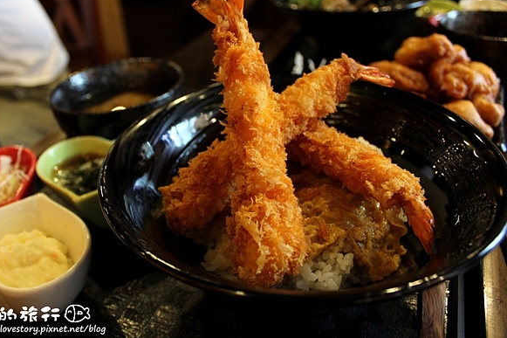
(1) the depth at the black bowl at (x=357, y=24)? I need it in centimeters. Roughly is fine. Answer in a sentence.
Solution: The black bowl at (x=357, y=24) sits 65 cm from the camera.
